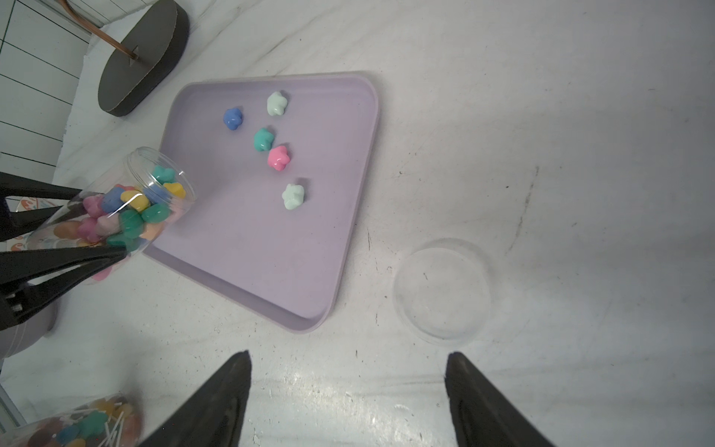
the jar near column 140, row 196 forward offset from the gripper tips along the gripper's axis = 5.6 in
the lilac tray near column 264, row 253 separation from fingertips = 7.2 in
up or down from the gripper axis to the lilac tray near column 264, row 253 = down
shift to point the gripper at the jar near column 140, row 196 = 7.2 in to the left, then 0.4 in up
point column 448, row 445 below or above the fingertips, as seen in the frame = below
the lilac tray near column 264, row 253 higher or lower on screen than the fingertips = higher
